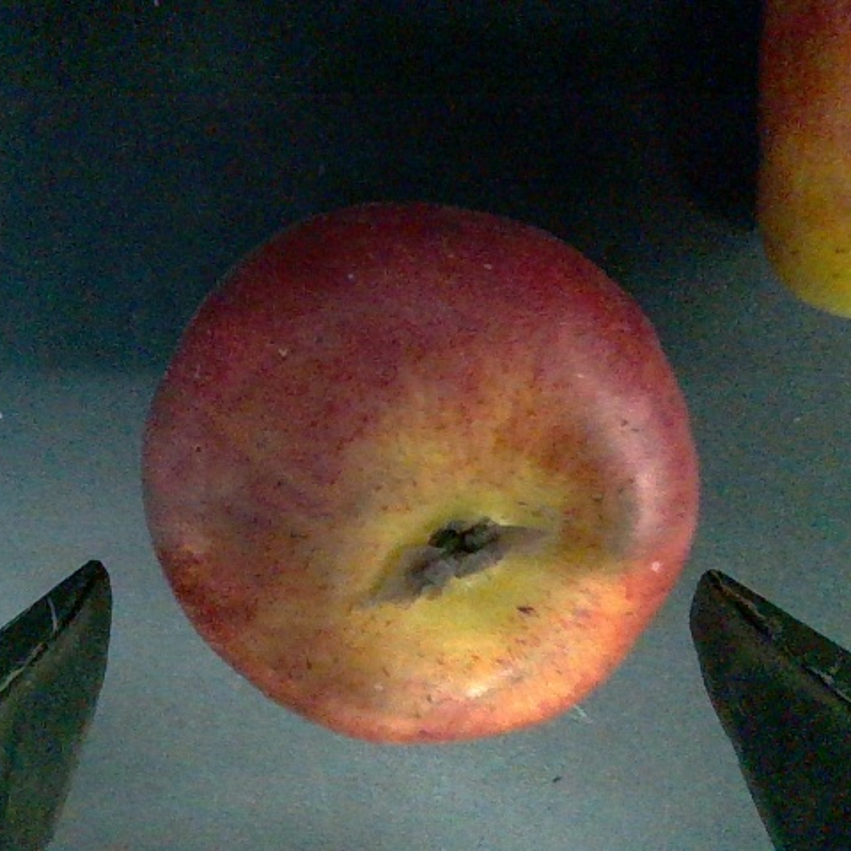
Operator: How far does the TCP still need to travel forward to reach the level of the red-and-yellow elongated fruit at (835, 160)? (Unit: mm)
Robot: The red-and-yellow elongated fruit at (835, 160) is 33 mm ahead.
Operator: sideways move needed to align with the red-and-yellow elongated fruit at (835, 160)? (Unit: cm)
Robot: For the red-and-yellow elongated fruit at (835, 160): 6.4 cm right.
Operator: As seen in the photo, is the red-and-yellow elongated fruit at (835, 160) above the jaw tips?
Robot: Yes.
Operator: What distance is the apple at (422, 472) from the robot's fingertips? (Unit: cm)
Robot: I'd put it at 3.0 cm.
